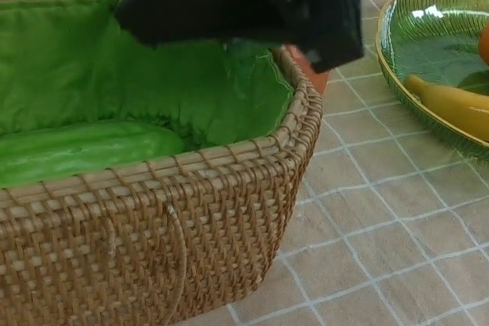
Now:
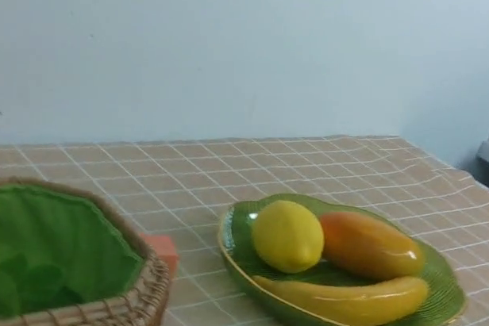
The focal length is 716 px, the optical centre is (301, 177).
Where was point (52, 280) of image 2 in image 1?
[207, 95]
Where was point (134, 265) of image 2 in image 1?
[285, 95]
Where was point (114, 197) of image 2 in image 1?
out of view
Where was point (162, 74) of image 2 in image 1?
out of view
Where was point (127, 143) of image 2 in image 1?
out of view
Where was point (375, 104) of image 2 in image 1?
out of view
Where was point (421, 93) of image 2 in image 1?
out of view
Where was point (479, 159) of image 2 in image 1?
out of view
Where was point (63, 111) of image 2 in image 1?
out of view
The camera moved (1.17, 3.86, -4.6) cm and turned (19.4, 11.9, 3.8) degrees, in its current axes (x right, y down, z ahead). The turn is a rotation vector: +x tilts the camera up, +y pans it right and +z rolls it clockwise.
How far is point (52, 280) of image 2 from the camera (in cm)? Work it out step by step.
Same point in image 1: (207, 95)
Lens distortion: small
Corrected for the turn = (207, 95) rotated by (-19.4, -11.9, -3.8) degrees = (47, 356)
Shift in y = 356 - 280 = 76 px
Pixels from centre = 356 - 177 = 179 px
Depth = (focal length * move down - pixels from centre * move ahead) / shift = (716 * 3.86 - 179 * (-4.6)) / 76 = (2763.76 - (-823.4)) / 76 = 3587.16 / 76 = 47.2 cm
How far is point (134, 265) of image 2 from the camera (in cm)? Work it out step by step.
Same point in image 1: (285, 95)
Lens distortion: small
Corrected for the turn = (285, 95) rotated by (-19.4, -11.9, -3.8) degrees = (133, 349)
Shift in y = 349 - 265 = 84 px
Pixels from centre = 349 - 177 = 172 px
Depth = (focal length * move down - pixels from centre * move ahead) / shift = (716 * 3.86 - 172 * (-4.6)) / 84 = (2763.76 - (-791.2)) / 84 = 3554.96 / 84 = 42.3 cm
